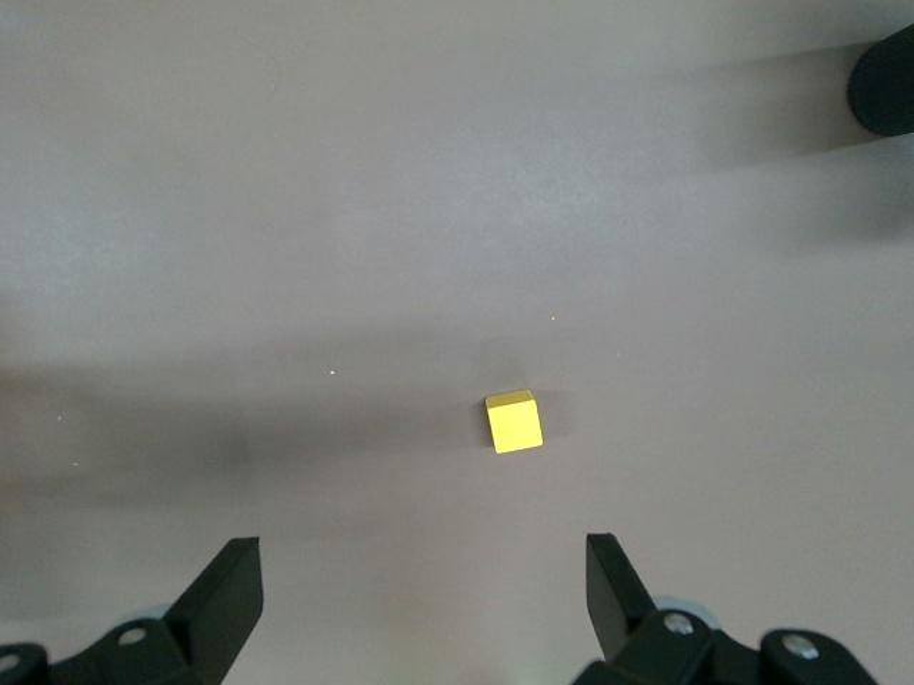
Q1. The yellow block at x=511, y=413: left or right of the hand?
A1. Right

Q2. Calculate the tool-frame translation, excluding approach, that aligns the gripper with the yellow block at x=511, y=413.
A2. Right: 2.6 in, down: 2.2 in

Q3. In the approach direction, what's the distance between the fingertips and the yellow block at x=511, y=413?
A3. Roughly 15.6 in

